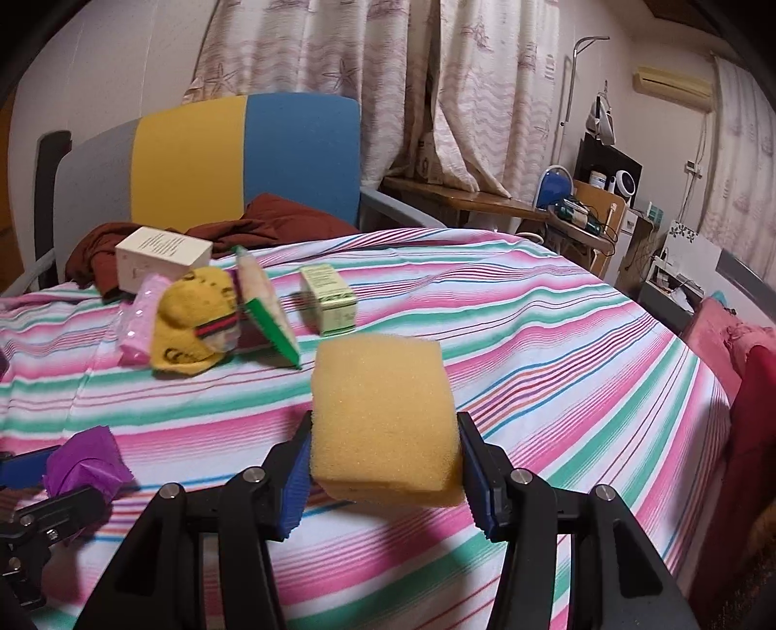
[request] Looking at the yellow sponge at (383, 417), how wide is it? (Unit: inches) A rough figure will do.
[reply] about 2 in
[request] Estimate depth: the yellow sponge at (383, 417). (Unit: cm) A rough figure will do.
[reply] about 11 cm
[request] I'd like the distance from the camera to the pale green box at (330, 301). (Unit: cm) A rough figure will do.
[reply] about 22 cm
